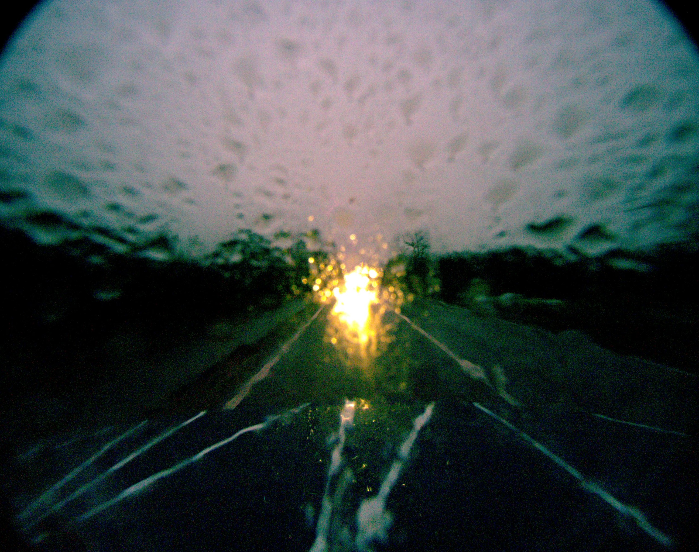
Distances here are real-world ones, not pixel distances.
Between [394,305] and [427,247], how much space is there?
22.9 metres

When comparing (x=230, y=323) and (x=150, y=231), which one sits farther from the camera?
(x=150, y=231)

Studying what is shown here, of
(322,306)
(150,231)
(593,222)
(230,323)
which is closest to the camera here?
(593,222)

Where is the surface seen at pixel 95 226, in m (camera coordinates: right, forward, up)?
(-57.89, 55.60, 11.86)

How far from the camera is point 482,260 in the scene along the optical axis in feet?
159

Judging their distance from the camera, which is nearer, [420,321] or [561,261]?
[420,321]

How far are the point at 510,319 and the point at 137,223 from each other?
226 ft

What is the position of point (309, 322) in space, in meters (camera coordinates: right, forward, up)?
(-1.52, 9.14, -1.63)

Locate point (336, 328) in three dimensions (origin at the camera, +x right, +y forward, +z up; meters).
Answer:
(-0.47, 7.94, -1.62)

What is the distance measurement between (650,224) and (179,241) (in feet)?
276

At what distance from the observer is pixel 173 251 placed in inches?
2600

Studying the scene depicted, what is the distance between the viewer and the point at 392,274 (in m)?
59.4

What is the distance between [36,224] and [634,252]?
87.6 meters

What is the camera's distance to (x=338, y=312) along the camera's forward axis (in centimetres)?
1166

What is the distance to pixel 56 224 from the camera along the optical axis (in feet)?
128

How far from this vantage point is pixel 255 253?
7298 centimetres

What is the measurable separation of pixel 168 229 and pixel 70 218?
22893 millimetres

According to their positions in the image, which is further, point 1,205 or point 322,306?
point 1,205

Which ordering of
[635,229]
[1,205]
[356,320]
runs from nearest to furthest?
1. [356,320]
2. [635,229]
3. [1,205]

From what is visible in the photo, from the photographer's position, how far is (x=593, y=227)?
1823 millimetres

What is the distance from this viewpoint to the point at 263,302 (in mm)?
16809

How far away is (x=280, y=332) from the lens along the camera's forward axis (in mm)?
8348

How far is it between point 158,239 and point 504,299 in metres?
78.9
